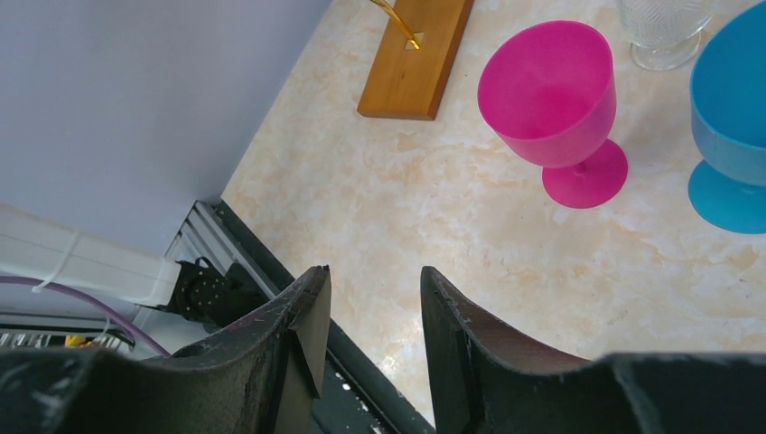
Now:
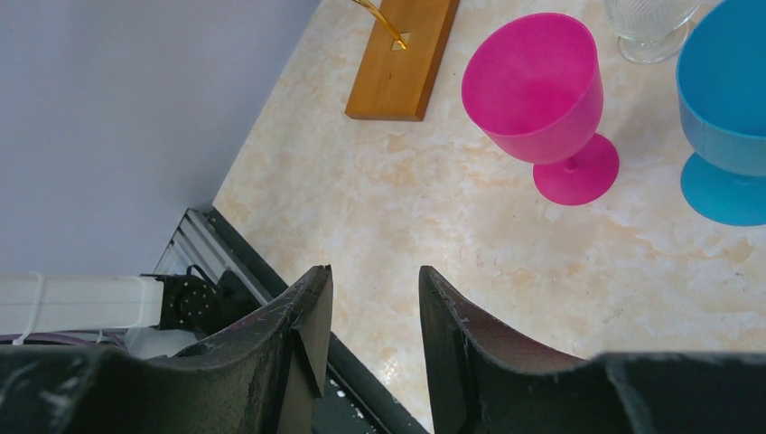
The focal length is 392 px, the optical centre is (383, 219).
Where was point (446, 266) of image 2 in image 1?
[453, 264]
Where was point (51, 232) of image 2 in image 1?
[62, 220]
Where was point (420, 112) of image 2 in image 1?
[432, 112]
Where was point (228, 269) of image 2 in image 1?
[235, 262]
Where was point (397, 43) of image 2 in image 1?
[411, 43]
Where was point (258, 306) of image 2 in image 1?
[262, 301]
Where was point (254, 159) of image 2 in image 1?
[263, 153]
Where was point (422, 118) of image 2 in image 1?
[433, 118]
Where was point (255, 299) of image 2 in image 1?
[262, 292]
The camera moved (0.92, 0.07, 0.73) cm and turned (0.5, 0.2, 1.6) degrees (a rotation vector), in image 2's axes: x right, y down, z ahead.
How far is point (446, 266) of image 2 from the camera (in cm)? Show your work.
Same point in image 1: (453, 264)
Lens distortion: small
Corrected for the turn = (453, 264) rotated by (-0.5, -0.2, -1.6) degrees = (453, 265)
Disparity in x = 453 − 446 = 7 px, too small to triangulate
Depth ≈ 41.8 cm
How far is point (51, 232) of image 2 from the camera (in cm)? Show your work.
Same point in image 1: (62, 220)
Lens distortion: small
Corrected for the turn = (62, 220) rotated by (-0.5, -0.2, -1.6) degrees = (60, 232)
Disparity in x = 60 − 51 = 9 px, too small to triangulate
Depth ≈ 62.0 cm
